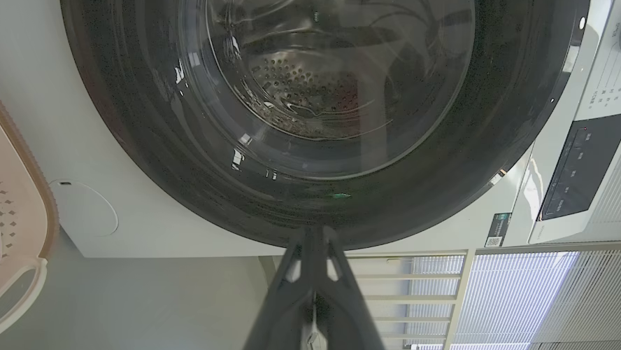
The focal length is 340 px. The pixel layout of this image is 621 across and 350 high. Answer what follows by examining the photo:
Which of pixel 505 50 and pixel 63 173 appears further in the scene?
pixel 63 173

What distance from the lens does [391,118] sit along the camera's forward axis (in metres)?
0.399

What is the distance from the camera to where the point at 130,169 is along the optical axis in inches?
17.69

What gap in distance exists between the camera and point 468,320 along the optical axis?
158.4 centimetres

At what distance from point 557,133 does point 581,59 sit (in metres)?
0.087

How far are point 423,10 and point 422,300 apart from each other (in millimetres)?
1485

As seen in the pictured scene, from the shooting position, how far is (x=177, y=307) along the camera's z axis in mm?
891

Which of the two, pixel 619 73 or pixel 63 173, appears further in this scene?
pixel 63 173

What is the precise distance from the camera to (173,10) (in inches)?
13.69

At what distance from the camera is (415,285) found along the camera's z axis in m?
1.567

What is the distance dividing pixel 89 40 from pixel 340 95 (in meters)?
0.266

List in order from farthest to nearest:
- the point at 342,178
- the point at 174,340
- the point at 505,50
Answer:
the point at 174,340 → the point at 342,178 → the point at 505,50

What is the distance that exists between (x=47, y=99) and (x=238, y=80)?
22.7 cm

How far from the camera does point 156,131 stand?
36.9 cm

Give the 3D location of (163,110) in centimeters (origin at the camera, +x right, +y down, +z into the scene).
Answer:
(-15.7, -7.0, 36.6)

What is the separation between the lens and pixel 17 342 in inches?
17.79

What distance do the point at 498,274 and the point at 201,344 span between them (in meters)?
1.186

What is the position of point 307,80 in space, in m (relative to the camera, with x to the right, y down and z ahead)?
(-0.003, -0.113, 0.411)

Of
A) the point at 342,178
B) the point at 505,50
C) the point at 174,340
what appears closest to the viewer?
the point at 505,50

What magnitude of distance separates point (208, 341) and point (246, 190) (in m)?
0.840

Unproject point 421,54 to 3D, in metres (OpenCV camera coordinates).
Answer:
(0.117, -0.127, 0.359)

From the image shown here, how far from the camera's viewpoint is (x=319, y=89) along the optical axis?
41.3cm

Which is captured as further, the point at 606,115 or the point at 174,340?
the point at 174,340
